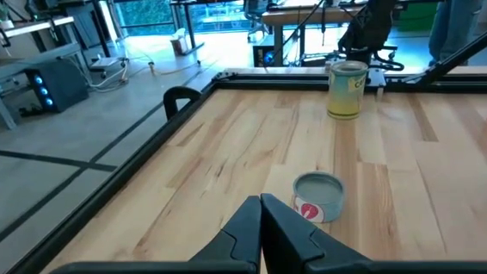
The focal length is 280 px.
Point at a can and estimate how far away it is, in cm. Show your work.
Location: (348, 71)
Opposite edges: (340, 118), (350, 60)
Size in pixels = √((350 − 340)² + (118 − 60)²) = 59 px
True size ≈ 11.5 cm
Distance = focal length × true size / size in pixels = 280 × 11.5 / 59 = 54.6 cm
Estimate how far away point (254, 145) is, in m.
0.52
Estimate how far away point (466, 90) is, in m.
0.60
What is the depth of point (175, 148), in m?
0.54
